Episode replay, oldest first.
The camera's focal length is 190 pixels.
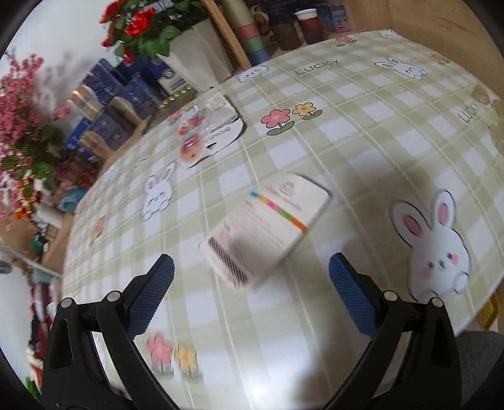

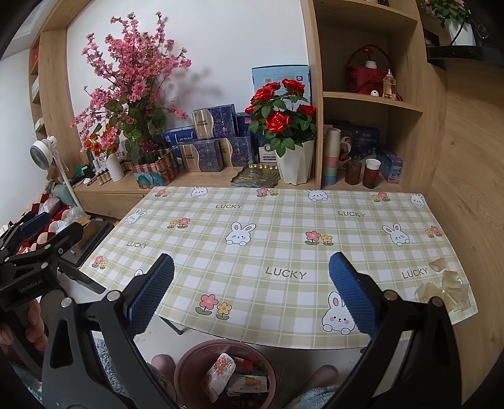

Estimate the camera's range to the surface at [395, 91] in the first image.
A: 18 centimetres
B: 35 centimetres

A

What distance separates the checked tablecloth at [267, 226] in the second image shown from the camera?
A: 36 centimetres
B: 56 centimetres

B

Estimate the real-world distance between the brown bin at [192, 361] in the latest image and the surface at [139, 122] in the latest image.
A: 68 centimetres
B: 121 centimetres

B

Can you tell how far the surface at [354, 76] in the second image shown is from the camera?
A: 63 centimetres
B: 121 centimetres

A

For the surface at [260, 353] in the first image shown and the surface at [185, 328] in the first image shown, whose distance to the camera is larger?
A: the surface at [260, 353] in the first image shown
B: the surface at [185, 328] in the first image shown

B

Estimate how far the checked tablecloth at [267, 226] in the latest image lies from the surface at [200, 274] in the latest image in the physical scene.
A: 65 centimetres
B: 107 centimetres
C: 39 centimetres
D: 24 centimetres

D

